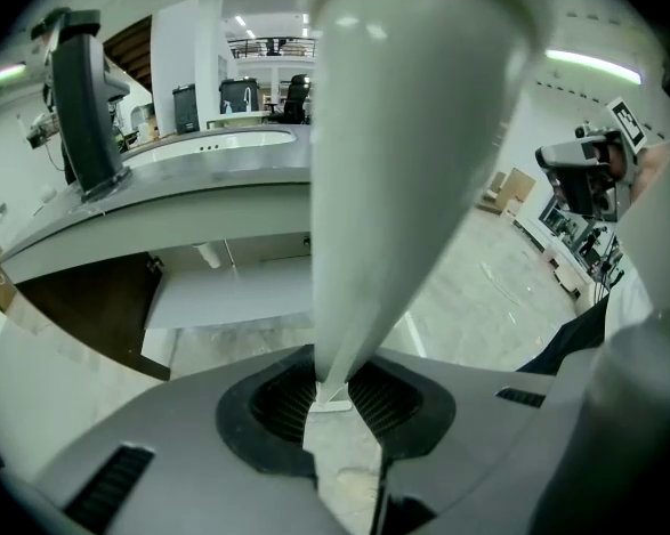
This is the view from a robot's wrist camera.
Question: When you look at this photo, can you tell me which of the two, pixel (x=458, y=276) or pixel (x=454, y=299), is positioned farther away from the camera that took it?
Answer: Pixel (x=458, y=276).

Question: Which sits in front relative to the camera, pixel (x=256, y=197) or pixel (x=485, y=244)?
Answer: Pixel (x=256, y=197).

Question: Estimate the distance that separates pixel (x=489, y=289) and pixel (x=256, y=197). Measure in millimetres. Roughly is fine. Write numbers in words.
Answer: One thousand seven hundred thirteen millimetres.

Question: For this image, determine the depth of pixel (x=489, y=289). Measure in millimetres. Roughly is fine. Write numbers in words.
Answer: One thousand one hundred sixty-three millimetres.

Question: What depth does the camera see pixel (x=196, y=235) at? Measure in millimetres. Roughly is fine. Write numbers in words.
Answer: One hundred thirty-six millimetres.

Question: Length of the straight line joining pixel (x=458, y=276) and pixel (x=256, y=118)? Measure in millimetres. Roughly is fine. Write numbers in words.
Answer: Two thousand five hundred fifty-six millimetres.

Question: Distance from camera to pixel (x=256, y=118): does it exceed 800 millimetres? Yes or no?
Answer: Yes.

